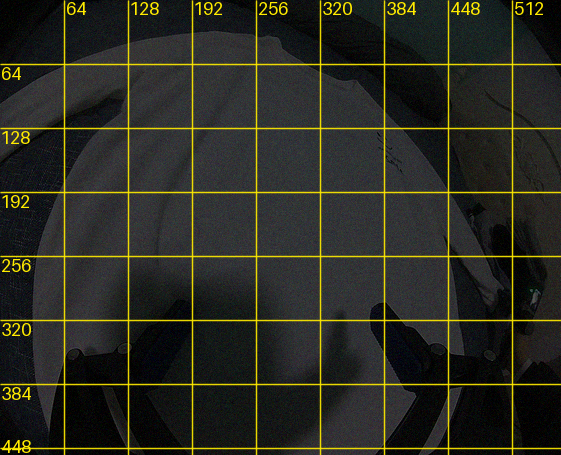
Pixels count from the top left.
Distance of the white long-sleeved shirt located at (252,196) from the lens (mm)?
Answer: 136
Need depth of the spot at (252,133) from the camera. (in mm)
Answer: 158
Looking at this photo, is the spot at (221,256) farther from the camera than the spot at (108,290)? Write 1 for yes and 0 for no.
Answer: 1
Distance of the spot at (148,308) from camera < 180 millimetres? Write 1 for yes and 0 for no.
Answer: 1
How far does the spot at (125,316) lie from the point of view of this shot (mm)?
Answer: 76
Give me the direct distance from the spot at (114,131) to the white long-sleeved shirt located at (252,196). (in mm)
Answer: 107
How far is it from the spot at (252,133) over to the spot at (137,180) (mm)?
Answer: 96
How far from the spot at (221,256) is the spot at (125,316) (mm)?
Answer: 60
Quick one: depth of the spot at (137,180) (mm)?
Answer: 101
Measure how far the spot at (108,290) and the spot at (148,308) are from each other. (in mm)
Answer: 23
